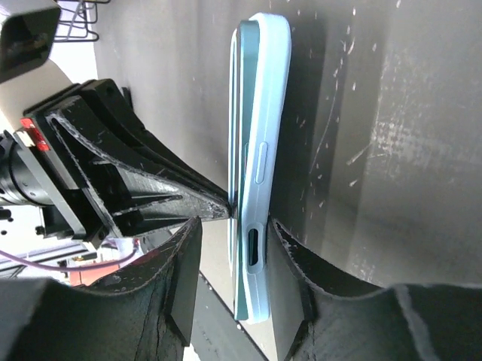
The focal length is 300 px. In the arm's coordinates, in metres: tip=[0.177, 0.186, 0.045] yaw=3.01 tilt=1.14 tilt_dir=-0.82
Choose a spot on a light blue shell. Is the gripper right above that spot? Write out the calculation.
Light blue shell: at (272, 113)
Spot straight below the gripper: (289, 210)
Gap right in the picture ~ 0.023 m, after correcting for the viewing angle (in raw pixels, the point is left of the landing spot)
Gap up in the picture ~ 0.054 m
Picture right, in the arm's axes = (cos(yaw), sin(yaw)) = (cos(3.01), sin(3.01)) = (-0.991, 0.131)
Picture up, in the arm's axes = (-sin(yaw), cos(yaw)) = (-0.131, -0.991)
Move = gap right * picture right + gap up * picture up = 0.023 * (-0.991, 0.131) + 0.054 * (-0.131, -0.991) = (-0.030, -0.051) m
New position = tip + move = (0.177, 0.186) + (-0.030, -0.051) = (0.147, 0.135) m
Length of the move = sqrt((-0.030)**2 + (-0.051)**2) = 0.059 m
Lined up (within 0.02 m)? 0.059 >= 0.02, so no
